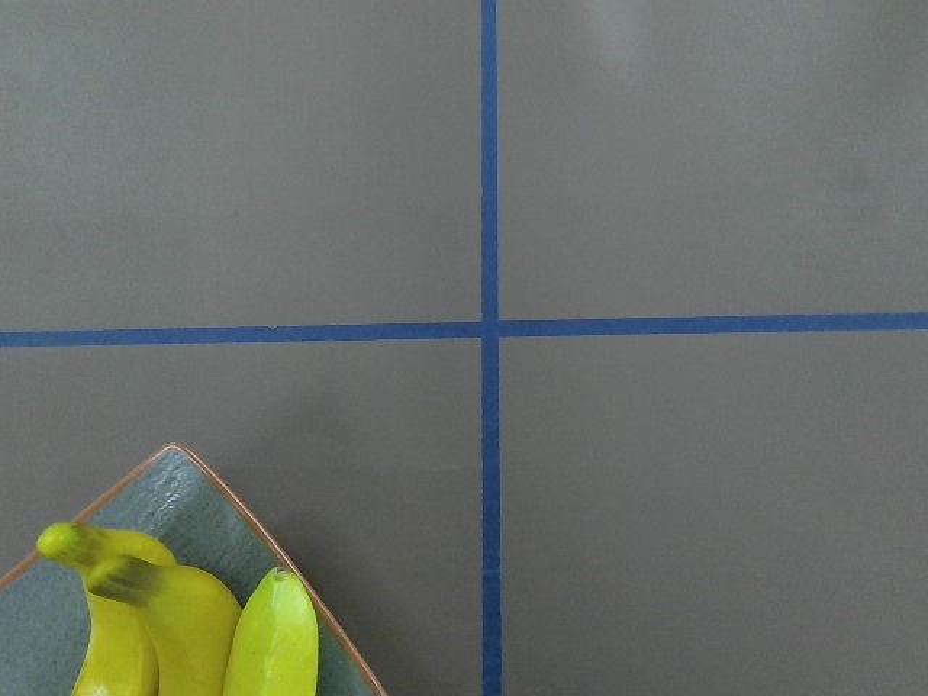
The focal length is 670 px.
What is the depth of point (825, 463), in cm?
36.8
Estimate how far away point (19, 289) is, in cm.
43.9
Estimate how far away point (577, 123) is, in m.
0.435
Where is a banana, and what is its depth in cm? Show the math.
Location: (276, 644)
Edges: (235, 631), (316, 631)
Span in the image = 316 - 235 = 81 px
Real span ≈ 3.6 cm
Depth = focal length × real span / span in the image = 670 × 3.6 / 81 = 29.8 cm
